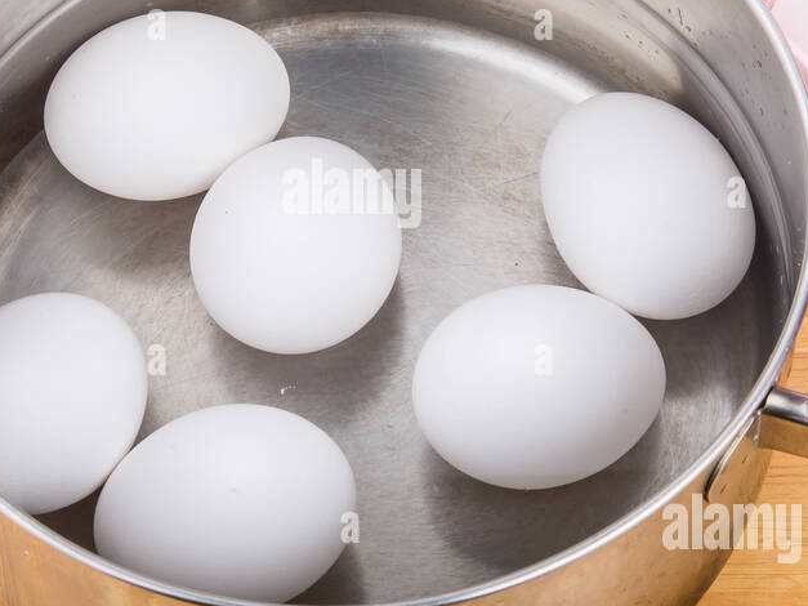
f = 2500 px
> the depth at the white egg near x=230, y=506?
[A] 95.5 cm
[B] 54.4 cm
B
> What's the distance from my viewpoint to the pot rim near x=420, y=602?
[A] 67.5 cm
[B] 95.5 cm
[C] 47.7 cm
C
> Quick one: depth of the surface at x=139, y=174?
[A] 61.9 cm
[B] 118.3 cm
A
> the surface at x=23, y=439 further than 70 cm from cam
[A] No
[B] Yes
A
